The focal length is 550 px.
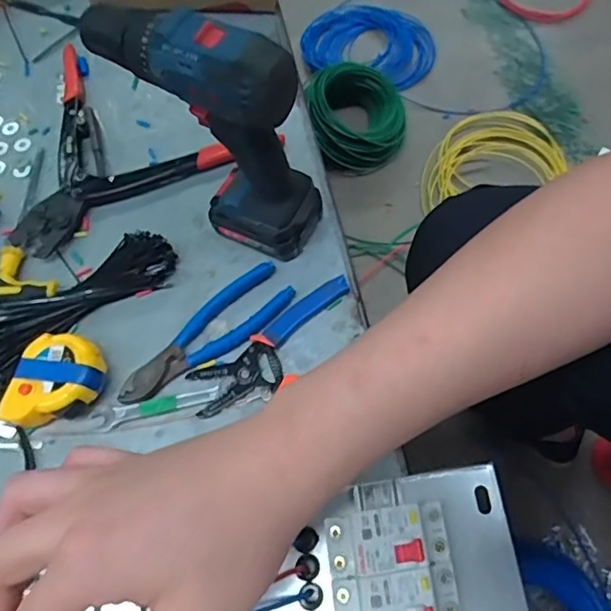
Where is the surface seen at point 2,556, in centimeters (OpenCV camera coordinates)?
(-13.1, 10.8, 26.2)

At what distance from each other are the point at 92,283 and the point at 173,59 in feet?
0.769

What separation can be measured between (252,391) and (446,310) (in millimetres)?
230

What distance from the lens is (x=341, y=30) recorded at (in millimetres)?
1353

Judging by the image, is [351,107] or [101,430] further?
[351,107]

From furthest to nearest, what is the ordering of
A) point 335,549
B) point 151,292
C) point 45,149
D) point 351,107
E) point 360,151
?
point 351,107 → point 360,151 → point 45,149 → point 151,292 → point 335,549

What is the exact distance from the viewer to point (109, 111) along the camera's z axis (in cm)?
62.1

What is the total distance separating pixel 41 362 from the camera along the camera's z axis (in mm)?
474

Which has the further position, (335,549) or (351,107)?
(351,107)

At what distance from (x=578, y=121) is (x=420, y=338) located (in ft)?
3.647

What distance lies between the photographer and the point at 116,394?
19.19 inches

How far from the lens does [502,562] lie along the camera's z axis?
396mm

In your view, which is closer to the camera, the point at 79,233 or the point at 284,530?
the point at 284,530

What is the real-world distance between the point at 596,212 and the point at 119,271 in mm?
395

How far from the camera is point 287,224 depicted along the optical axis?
476 millimetres

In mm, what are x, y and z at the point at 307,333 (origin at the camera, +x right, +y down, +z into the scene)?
(3, 24, 490)

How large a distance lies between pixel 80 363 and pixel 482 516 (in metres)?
0.334

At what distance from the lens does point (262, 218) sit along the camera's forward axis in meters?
0.480

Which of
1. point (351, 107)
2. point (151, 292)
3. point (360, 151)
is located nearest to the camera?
point (151, 292)

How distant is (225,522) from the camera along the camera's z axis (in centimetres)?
24.3

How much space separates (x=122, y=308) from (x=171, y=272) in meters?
0.054

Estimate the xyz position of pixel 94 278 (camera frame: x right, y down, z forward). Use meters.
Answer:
(-0.186, -0.025, 0.513)

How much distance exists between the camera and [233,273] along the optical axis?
51.6 centimetres
